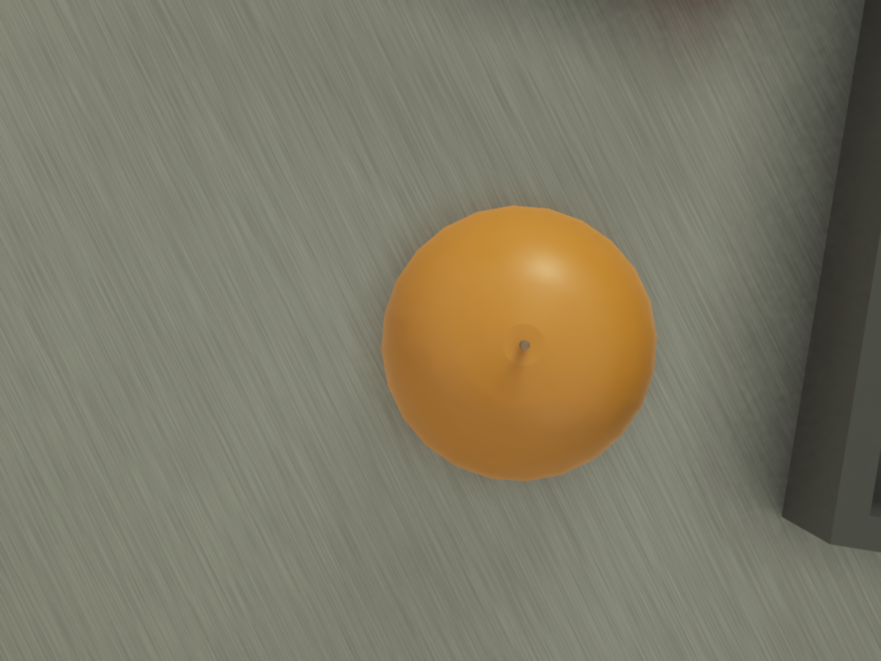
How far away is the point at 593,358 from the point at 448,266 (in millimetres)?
47

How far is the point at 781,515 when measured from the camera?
1.981 ft

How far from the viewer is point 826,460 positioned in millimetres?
551

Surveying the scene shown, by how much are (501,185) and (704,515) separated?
119 mm

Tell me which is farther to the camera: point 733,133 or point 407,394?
point 733,133

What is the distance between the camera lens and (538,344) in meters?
0.531

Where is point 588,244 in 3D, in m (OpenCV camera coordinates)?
(0.041, -0.024, 0.547)

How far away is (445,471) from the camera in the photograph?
0.604 metres

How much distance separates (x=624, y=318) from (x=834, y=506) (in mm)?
76

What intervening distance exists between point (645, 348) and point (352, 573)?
0.401 feet

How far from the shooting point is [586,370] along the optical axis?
0.534 metres

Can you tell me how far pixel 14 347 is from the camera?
0.604 m

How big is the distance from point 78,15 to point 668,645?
26.5cm

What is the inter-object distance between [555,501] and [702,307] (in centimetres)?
7.5

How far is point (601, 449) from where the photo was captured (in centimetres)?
55.8

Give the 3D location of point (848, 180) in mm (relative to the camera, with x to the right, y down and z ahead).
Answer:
(121, -45, 584)

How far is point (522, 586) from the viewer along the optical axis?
1.981 feet

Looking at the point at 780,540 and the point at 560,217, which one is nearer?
the point at 560,217

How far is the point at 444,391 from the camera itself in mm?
538

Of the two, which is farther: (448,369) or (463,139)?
(463,139)

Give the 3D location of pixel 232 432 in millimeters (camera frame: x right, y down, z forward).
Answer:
(-64, 31, 604)
